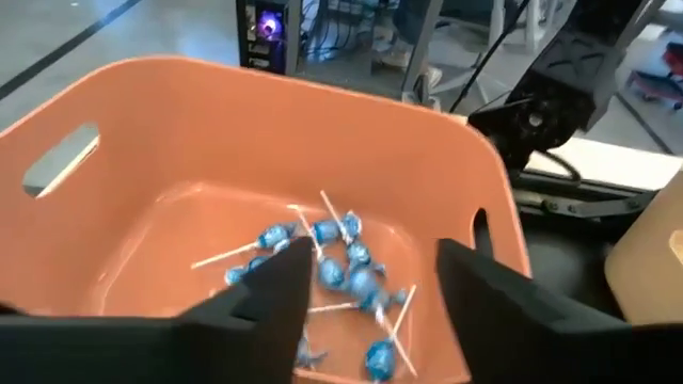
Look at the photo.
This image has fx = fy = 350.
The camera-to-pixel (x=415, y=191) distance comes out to 11 inches.
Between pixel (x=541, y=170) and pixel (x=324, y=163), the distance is 9 inches.
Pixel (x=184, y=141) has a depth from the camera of 11 inches.
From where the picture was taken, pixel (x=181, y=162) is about 11 inches away.
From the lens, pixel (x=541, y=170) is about 14 inches away.
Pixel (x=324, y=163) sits 11 inches from the camera.
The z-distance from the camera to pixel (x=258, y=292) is 3 inches.
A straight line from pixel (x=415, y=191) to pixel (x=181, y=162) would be 8 inches long.
